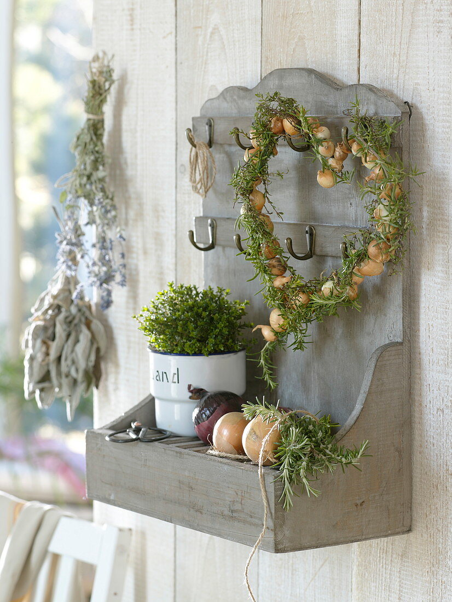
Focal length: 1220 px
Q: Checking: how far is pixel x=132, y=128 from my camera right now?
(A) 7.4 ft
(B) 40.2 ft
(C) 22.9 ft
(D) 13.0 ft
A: A
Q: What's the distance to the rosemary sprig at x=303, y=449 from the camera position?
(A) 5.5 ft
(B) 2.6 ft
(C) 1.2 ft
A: A
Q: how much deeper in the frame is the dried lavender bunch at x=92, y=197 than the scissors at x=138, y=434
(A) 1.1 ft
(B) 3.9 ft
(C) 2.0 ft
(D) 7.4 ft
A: A
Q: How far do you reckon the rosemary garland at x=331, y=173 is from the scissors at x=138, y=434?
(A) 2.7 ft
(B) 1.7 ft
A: B
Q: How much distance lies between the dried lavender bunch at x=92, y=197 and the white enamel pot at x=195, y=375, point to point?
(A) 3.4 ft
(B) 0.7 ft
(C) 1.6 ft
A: C
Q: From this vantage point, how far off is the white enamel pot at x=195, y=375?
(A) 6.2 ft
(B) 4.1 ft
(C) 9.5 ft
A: A
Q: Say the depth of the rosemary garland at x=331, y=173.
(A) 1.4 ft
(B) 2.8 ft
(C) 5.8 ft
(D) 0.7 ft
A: C
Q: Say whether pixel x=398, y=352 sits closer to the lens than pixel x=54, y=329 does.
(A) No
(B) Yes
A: B
